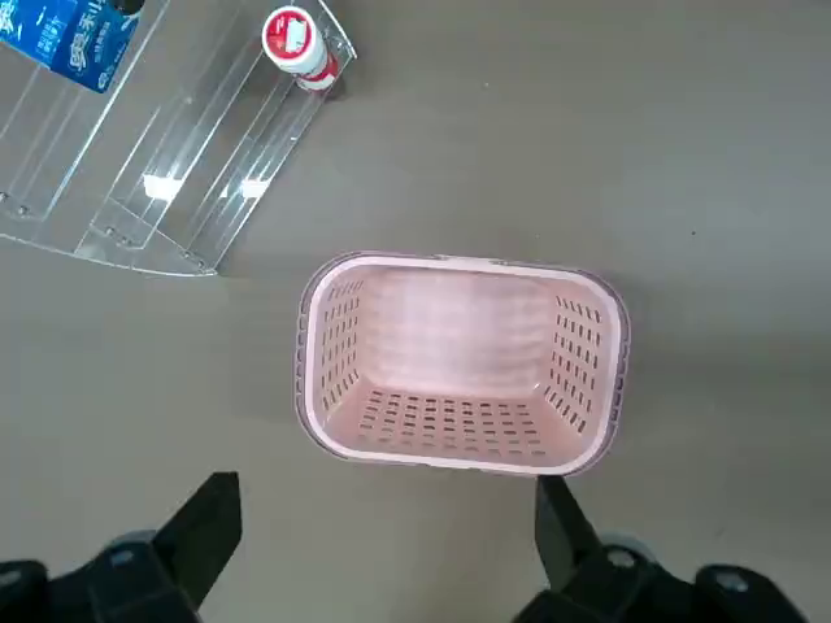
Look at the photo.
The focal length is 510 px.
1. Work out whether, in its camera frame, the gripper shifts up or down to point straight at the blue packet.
up
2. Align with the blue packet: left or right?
left
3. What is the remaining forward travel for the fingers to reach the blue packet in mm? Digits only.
232
